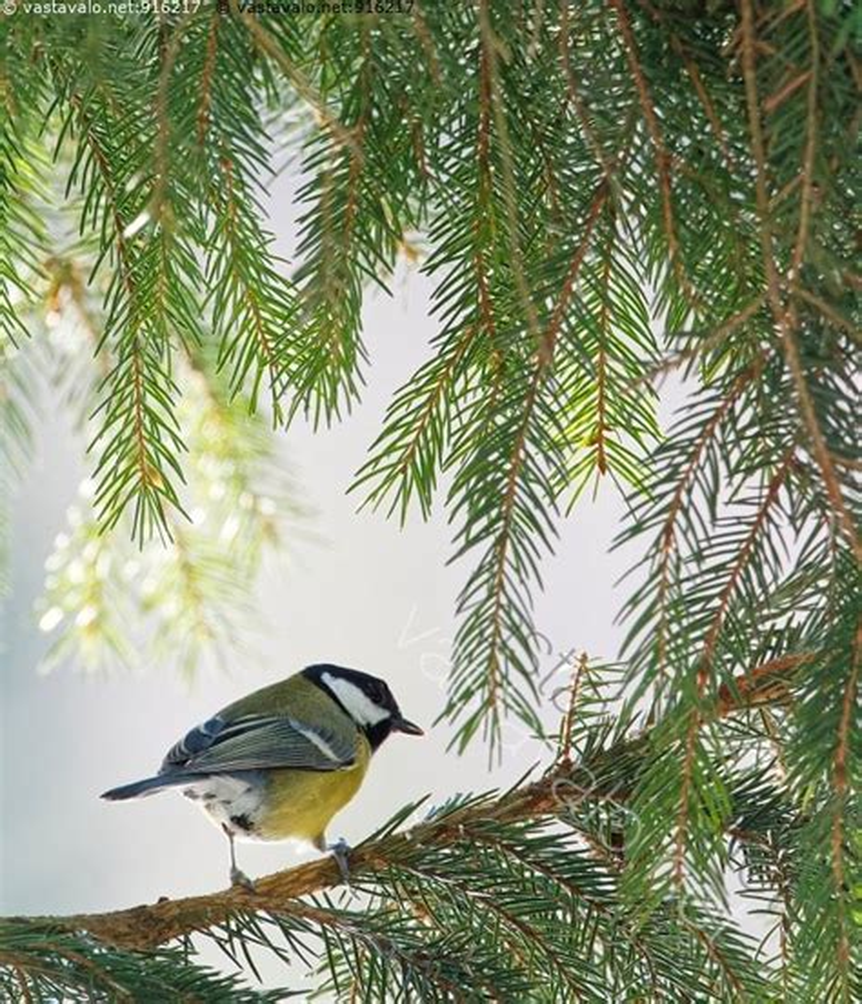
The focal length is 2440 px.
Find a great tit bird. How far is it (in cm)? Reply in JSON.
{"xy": [280, 757], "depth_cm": 93.1}
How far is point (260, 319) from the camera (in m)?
0.626
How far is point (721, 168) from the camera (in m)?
0.569
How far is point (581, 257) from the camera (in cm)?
57.5
